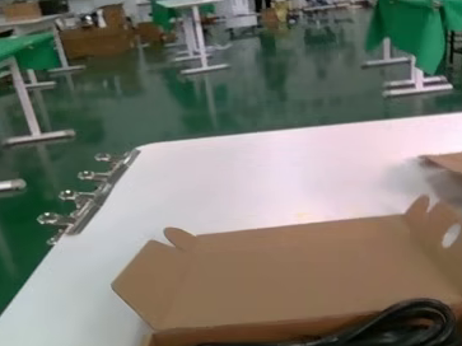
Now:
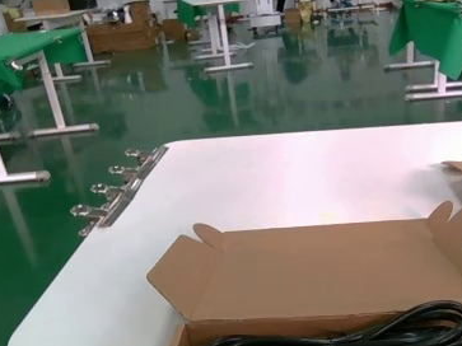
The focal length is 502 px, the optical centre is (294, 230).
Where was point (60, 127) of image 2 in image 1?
[35, 135]
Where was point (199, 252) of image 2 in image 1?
[169, 257]
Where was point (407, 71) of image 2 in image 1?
[385, 68]
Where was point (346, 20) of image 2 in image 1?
[322, 19]
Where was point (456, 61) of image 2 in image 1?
[432, 56]
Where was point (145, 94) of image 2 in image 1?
[123, 99]
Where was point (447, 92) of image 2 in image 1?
[424, 87]
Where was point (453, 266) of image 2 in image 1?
[431, 261]
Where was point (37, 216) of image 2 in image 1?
[13, 226]
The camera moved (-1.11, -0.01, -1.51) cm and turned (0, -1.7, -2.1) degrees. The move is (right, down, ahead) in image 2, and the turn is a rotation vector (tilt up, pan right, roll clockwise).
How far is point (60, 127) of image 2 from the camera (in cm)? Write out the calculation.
Same point in image 1: (35, 135)
Lens distortion: small
Without the rotation = (35, 135) rotated by (0, 1.7, 2.1) degrees = (57, 127)
Shift in x = 57 − 60 = -3 px, too small to triangulate
Estimated depth ≈ 324.8 cm
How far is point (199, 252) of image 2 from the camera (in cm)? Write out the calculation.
Same point in image 1: (169, 257)
Lens distortion: small
Without the rotation = (169, 257) rotated by (0, 1.7, 2.1) degrees = (184, 253)
Shift in x = 184 − 199 = -15 px
Pixels from centre = 184 − 294 = -110 px
Depth = (focal length × move right − pixels from centre × move ahead) / shift = (502 × (-1.11) − (-110) × (-1.51)) / (-15) = (-557.22 − 166.1) / (-15) = -723.32 / (-15) = 48.2 cm
